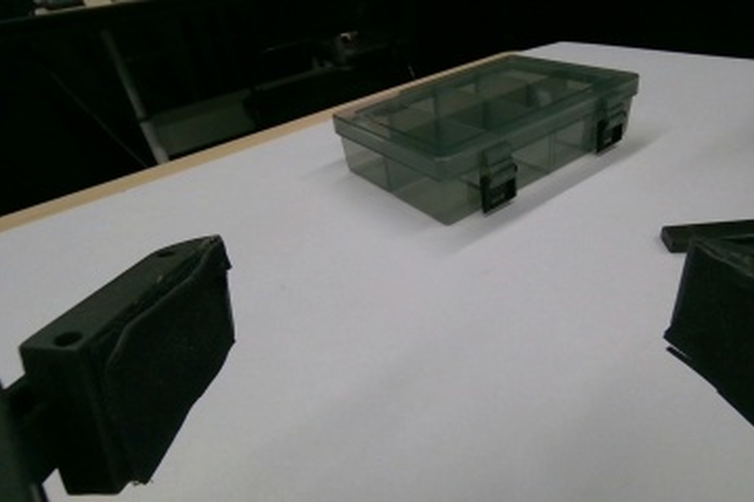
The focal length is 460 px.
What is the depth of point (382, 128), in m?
0.315
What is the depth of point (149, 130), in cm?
148.5
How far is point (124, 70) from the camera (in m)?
1.379
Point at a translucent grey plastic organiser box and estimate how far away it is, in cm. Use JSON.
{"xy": [457, 141], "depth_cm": 29.3}
